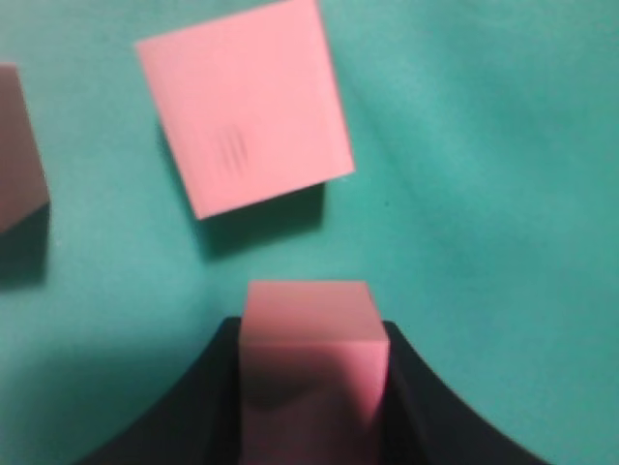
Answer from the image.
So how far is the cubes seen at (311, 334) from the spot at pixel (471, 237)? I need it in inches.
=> 2.3 inches
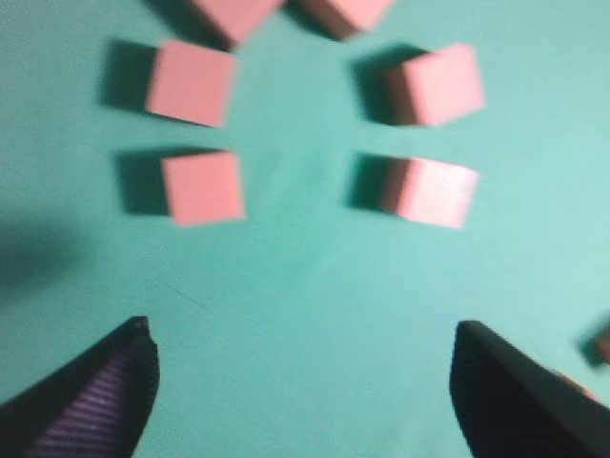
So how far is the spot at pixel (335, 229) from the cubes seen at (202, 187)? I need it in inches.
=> 3.4 inches
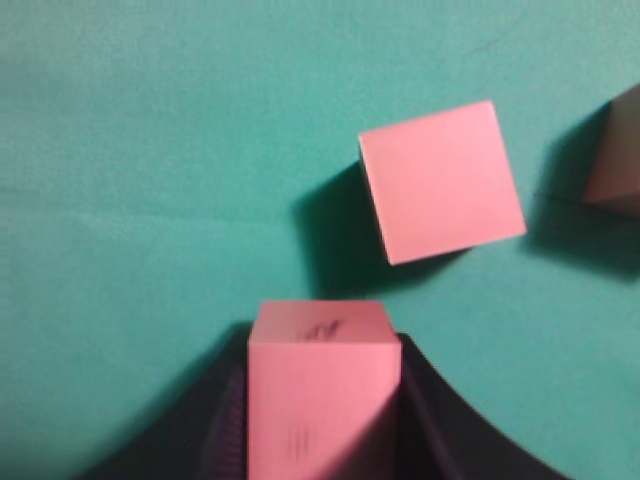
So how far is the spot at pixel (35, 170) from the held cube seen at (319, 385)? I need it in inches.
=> 4.6 inches
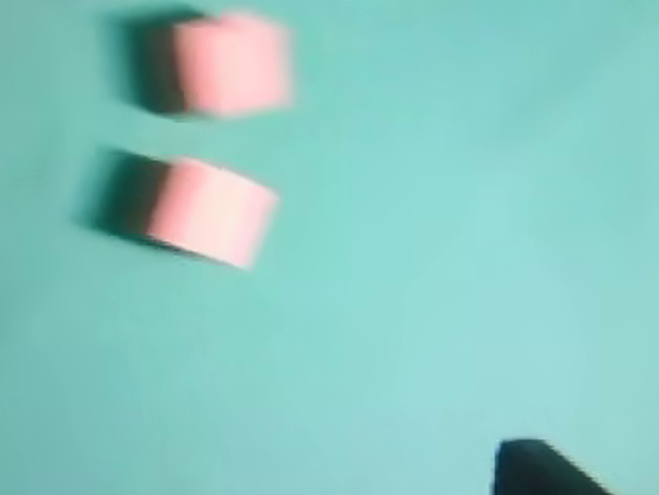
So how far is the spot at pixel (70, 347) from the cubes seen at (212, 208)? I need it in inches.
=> 2.8 inches
